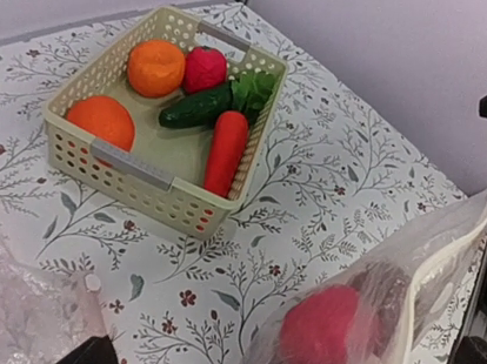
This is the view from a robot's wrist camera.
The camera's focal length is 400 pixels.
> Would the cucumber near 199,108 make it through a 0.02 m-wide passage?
No
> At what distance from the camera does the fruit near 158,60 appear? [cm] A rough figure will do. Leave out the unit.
48
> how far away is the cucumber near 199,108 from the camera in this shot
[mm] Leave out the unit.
481
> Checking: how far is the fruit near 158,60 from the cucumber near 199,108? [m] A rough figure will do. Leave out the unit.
0.08
